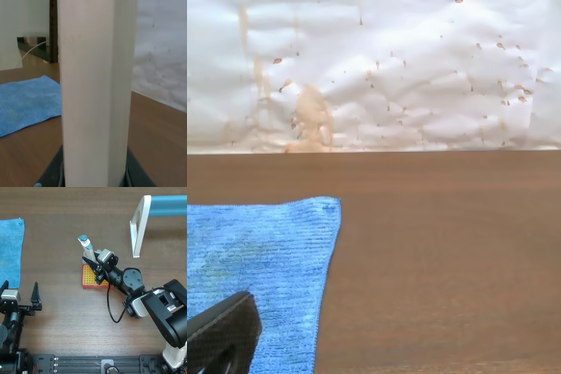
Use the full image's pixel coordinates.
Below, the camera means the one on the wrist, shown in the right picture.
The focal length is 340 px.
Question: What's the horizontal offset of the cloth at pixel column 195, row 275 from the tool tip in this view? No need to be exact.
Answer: I'd say 22 centimetres to the left.

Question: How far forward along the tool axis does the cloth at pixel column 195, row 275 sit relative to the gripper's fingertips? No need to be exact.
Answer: 18 centimetres forward.

